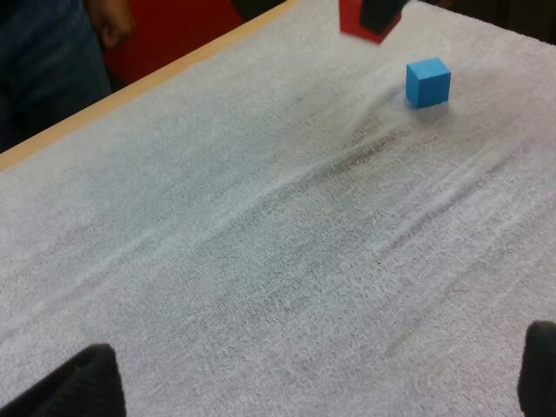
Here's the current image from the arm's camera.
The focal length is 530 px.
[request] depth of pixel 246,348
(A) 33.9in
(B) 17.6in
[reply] B
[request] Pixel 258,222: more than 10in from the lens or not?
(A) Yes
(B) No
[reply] A
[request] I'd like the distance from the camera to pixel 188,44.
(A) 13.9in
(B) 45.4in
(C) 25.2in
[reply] B
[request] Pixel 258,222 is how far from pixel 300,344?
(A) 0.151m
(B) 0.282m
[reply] A
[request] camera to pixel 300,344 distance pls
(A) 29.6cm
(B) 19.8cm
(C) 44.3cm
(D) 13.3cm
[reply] C
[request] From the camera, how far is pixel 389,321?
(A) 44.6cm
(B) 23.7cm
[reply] A
